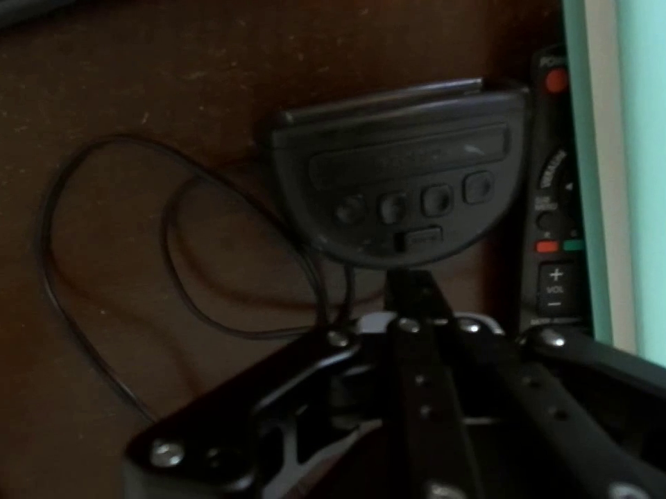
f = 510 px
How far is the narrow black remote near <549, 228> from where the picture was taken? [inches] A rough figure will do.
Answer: That's 8 inches.
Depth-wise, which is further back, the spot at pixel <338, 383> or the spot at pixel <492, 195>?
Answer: I'd go with the spot at pixel <492, 195>.
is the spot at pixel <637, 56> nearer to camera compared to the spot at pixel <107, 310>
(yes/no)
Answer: yes
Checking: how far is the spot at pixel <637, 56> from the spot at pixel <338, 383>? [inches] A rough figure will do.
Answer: Just about 5 inches.
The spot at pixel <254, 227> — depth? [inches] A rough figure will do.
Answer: Its depth is about 9 inches.
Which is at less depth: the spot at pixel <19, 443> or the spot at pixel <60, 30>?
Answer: Should be the spot at pixel <60, 30>.
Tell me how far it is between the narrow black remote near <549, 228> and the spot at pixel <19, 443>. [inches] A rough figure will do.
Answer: Approximately 10 inches.
